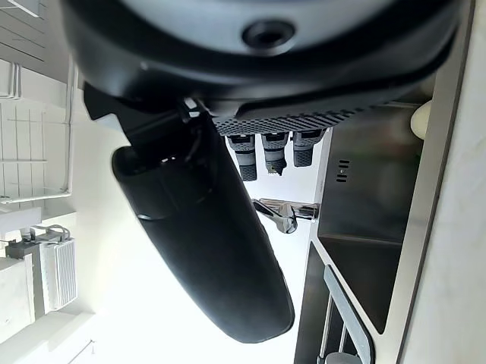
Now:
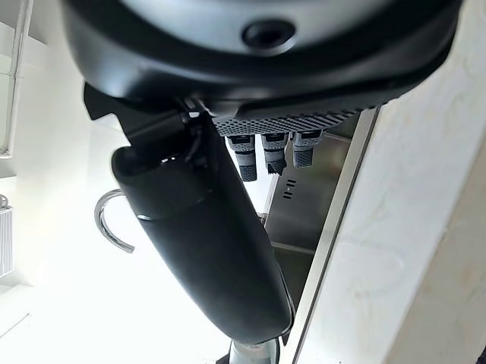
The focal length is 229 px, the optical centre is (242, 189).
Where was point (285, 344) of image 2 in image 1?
[380, 336]
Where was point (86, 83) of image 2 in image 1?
on the gripper
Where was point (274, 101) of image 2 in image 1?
on the gripper
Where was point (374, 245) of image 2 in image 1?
out of view
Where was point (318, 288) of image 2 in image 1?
[419, 252]
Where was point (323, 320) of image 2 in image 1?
[439, 286]
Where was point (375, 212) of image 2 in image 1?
out of view
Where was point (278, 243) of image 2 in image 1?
[338, 234]
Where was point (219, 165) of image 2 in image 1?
on the gripper
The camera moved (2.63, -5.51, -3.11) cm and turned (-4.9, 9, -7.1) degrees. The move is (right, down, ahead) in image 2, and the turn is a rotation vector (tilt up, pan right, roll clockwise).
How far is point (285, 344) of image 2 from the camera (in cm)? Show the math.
Same point in image 1: (380, 336)
Lens distortion: small
Corrected for the turn = (380, 336) rotated by (4.9, -9, 7.1) degrees = (314, 313)
Parallax in y = 313 − 344 = -31 px
Pixels from centre = 313 − 189 = 124 px
Depth = (focal length × move down − pixels from centre × move ahead) ÷ parallax = (229 × (-5.51) − 124 × (-3.11)) ÷ (-31) = (-1261.79 − (-385.64)) ÷ (-31) = -876.15 ÷ (-31) = 28.3 cm
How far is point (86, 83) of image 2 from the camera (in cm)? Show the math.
Same point in image 1: it moves with the camera, so can't triangulate
Estimated depth ≈ 5.7 cm
